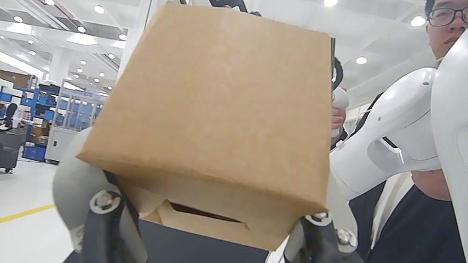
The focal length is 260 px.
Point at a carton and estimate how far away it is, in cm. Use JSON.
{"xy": [213, 128], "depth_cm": 9.1}
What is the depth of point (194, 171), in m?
0.08
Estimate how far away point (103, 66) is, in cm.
627.0
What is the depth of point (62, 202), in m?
0.09
